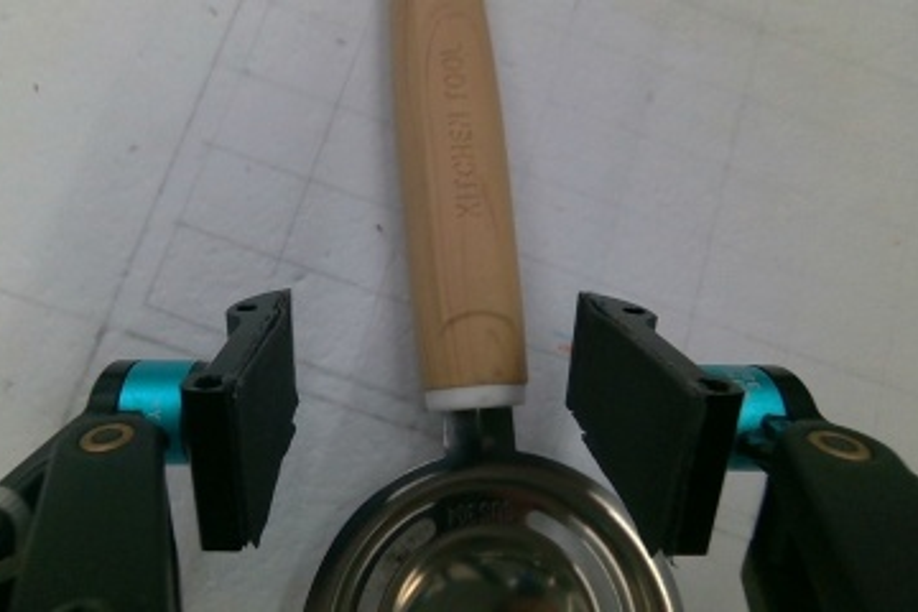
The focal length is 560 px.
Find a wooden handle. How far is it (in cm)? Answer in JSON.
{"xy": [452, 151], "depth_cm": 11.0}
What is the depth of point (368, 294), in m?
0.124
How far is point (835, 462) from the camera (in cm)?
6.1
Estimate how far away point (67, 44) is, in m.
0.127
